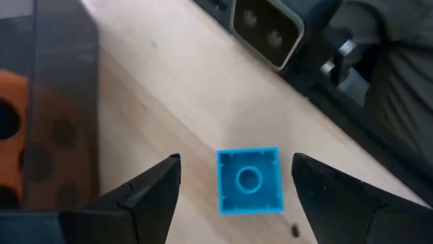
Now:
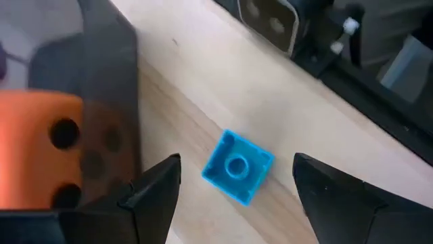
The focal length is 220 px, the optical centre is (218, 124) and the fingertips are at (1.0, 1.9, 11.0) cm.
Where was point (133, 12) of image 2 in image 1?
[105, 5]
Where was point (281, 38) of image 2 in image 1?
[276, 52]
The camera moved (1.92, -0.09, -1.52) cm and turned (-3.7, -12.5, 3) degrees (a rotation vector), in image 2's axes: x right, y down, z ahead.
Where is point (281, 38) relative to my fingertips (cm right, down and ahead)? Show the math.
Same point in image 1: (276, 52)
Lens distortion: small
Without the rotation = (276, 52) rotated by (3.7, 12.5, -3) degrees = (329, 24)
Parallax in x = 329 - 281 = 48 px
Pixels from centre = 329 - 218 = 111 px
Depth = (focal length * move right - pixels from centre * move ahead) / parallax = (220 * 1.92 - 111 * (-1.52)) / 48 = (422.4 - (-168.72)) / 48 = 591.12 / 48 = 12.3 cm
Right of the camera = (x - centre x) * depth / focal length = (281 - 218) * 12.3 / 220 = 3.5 cm
Down from the camera = (y - centre y) * depth / focal length = (38 - 124) * 12.3 / 220 = -4.8 cm
Offset = (right, down, depth) - fingertips = (3.5, -4.8, 12.3) - (1.0, 1.9, 11.0) = (2.5, -6.7, 1.3) cm
If I closed now, would that point be between the fingertips? no
